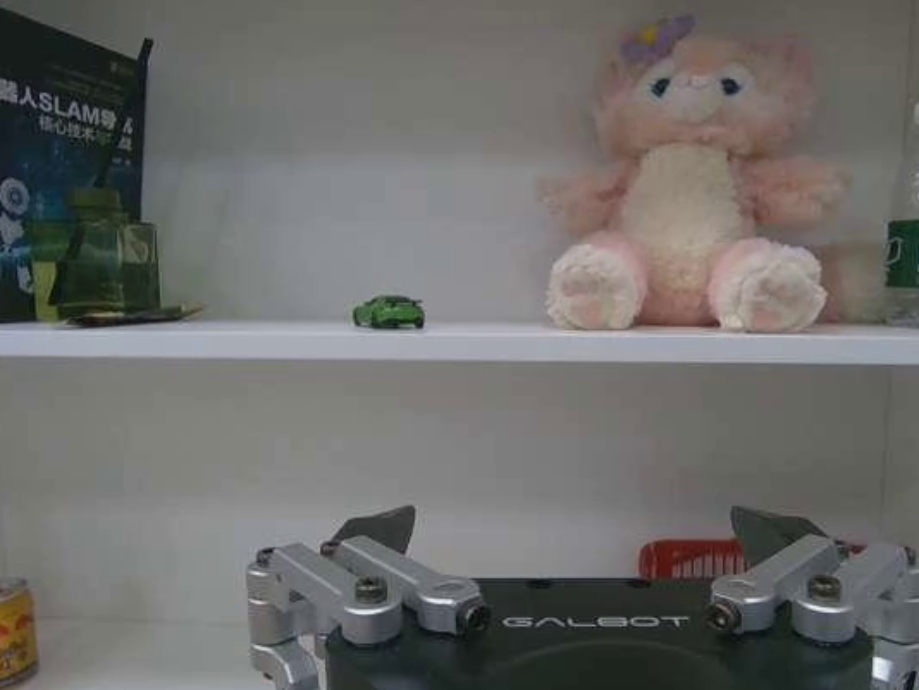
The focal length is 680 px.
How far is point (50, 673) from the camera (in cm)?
65.6
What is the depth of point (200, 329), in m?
0.508
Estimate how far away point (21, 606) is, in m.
0.631
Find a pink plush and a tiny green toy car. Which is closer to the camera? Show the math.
Pink plush: at (696, 112), depth ~ 54.8 cm
Tiny green toy car: at (389, 310), depth ~ 49.8 cm
Compare the depths: 49.8 < 54.8
Closer: tiny green toy car
